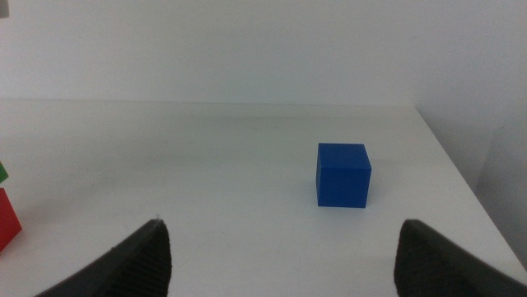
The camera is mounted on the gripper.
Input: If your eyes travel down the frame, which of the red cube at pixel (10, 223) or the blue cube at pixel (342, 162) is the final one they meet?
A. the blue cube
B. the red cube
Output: B
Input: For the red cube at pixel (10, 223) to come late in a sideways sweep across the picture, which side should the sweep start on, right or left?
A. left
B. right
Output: B
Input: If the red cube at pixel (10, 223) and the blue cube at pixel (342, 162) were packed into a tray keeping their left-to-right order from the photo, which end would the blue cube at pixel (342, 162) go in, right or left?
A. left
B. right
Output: B
